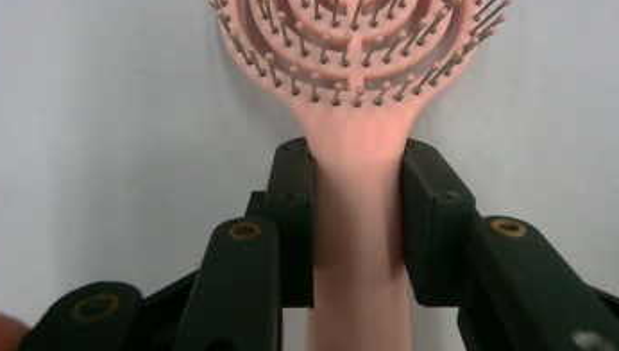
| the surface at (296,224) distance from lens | 3.0 inches. |
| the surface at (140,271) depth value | 4.5 inches. |
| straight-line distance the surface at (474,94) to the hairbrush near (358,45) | 1.7 inches. |
